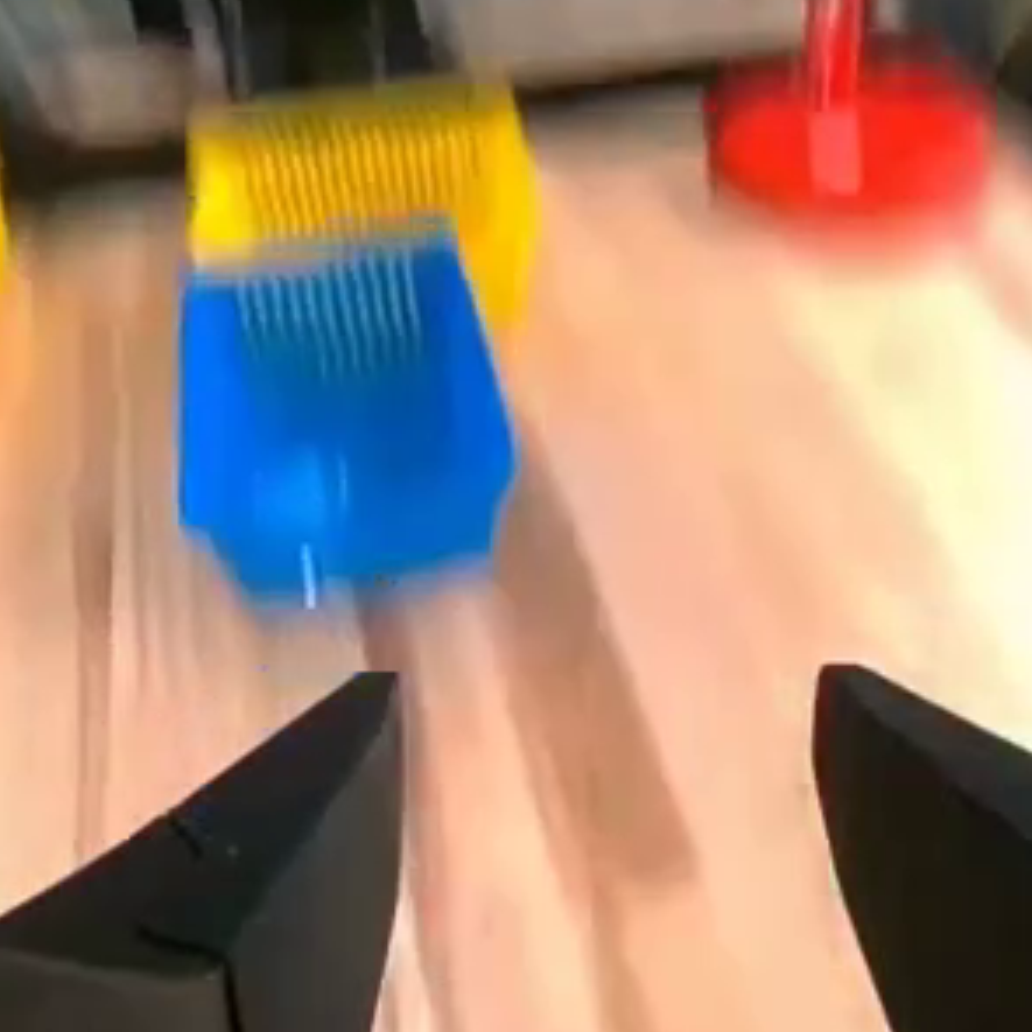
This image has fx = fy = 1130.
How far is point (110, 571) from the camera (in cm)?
43.7
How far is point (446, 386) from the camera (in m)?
0.49
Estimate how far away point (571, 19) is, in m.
0.75
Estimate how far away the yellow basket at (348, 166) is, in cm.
52.0
